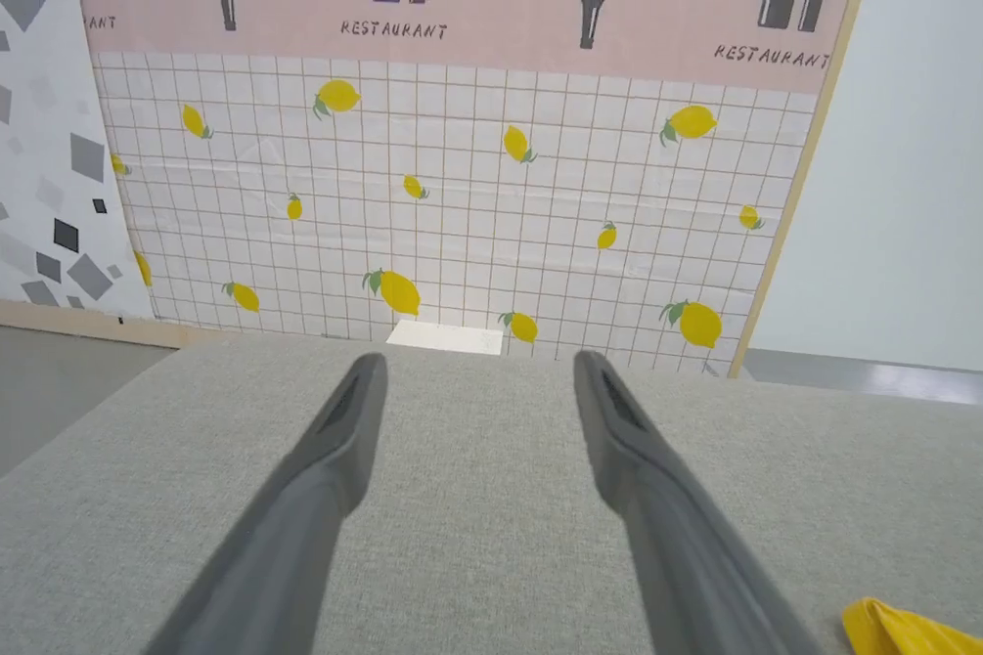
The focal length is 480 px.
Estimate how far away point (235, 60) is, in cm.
80.8
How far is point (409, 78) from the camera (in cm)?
78.8
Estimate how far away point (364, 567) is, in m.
0.239
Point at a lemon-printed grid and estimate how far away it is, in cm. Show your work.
Pixel: (490, 242)
Opposite edges: (120, 183), (773, 234)
Apparent size = sqrt((773 - 120)^2 + (234 - 183)^2) = 655 px
True size ≈ 123.6 cm
Depth = focal length * true size / apparent size = 480 * 123.6 / 655 = 90.6 cm
